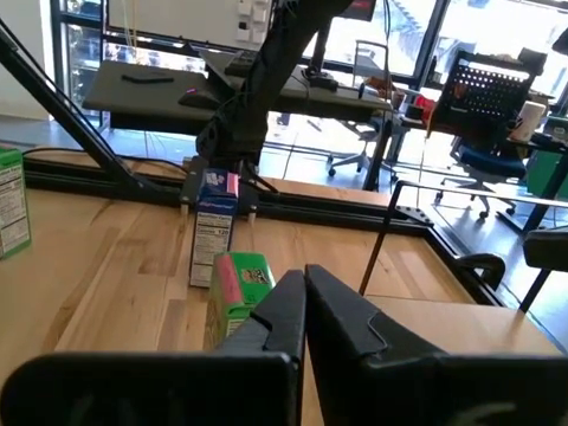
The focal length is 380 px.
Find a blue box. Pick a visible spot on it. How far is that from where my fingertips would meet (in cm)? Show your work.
Where the fingertips would meet: pixel (306, 278), depth ≈ 10.9 cm
Blue box: pixel (213, 211), depth ≈ 40.1 cm
Forward = object depth - fingertip depth = 40.1 - 10.9 = 29.2 cm
Right of the fingertips ≈ -6.8 cm
Down from the fingertips ≈ -2.1 cm
Straight-line distance = sqrt(forward^2 + right^2 + down^2) = sqrt(29.2^2 + (-6.8)^2 + (-2.1)^2) = 30.1 cm
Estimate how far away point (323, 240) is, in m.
0.603
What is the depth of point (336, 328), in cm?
7.0
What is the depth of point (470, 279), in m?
0.550
